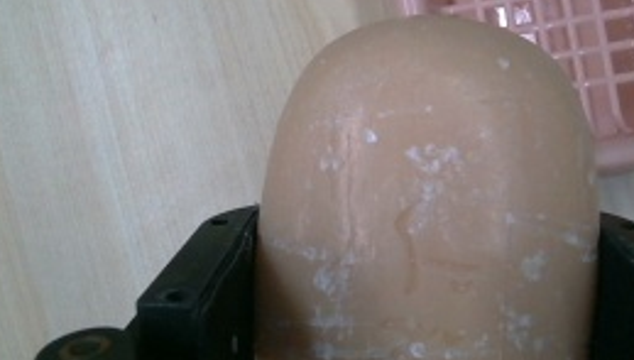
depth reading for the spot at column 231, row 302 - 0.075 m.
the spot at column 493, row 265 camera range - 0.067 m.
true distance the spot at column 59, row 20 to the spot at column 622, row 346 - 0.193 m.
